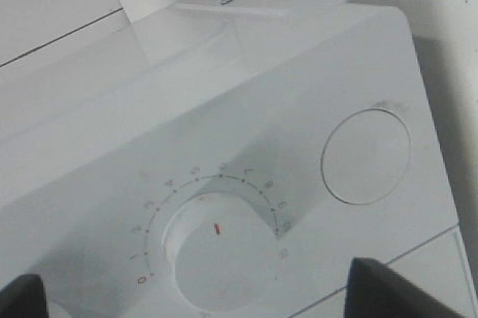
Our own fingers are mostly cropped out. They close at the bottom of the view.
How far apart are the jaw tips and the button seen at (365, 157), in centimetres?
9.7 cm
